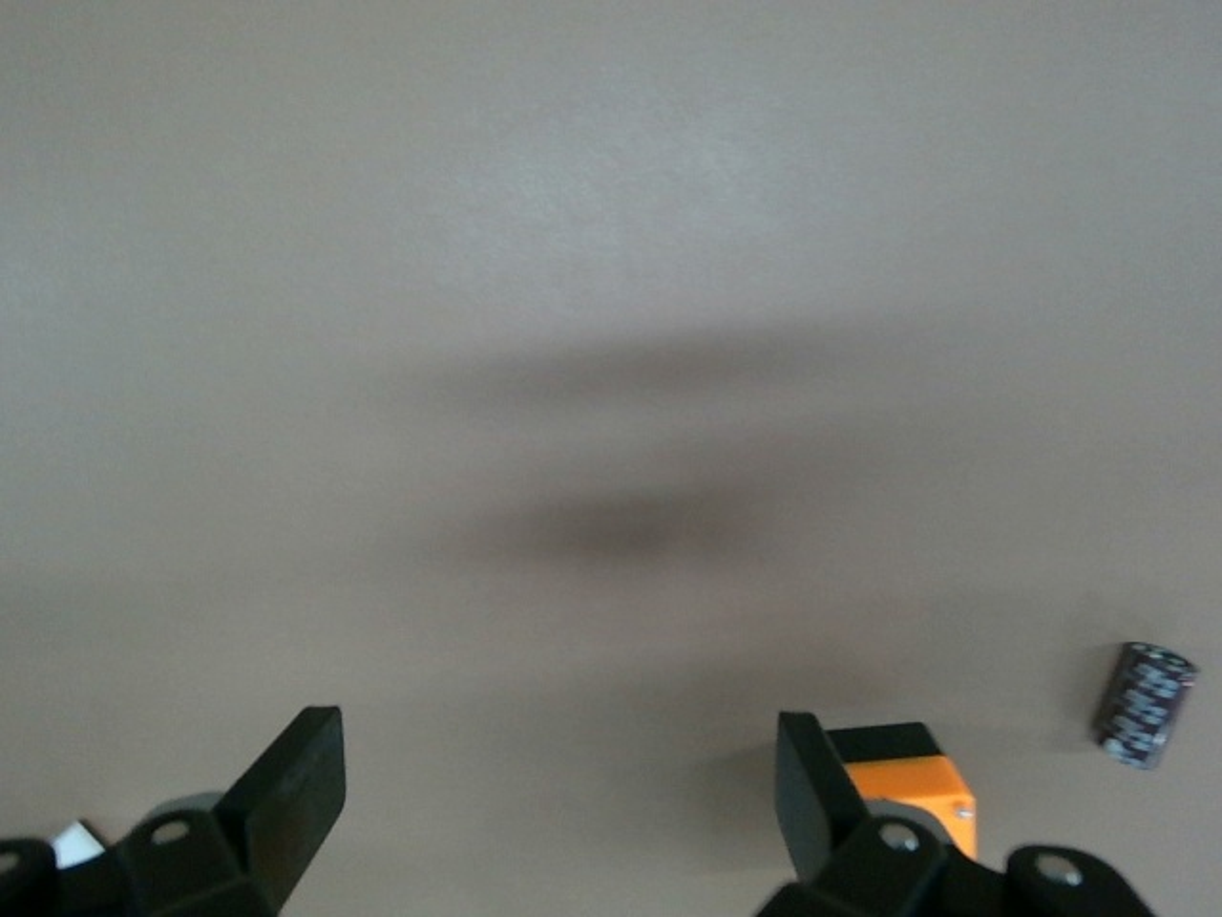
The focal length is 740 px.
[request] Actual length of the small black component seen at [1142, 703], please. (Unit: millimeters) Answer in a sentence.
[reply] At full length, the small black component seen at [1142, 703] measures close to 66 mm.
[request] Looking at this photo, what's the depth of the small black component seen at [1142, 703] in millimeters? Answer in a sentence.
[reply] Along the camera's viewing axis, the small black component seen at [1142, 703] is 394 mm out.
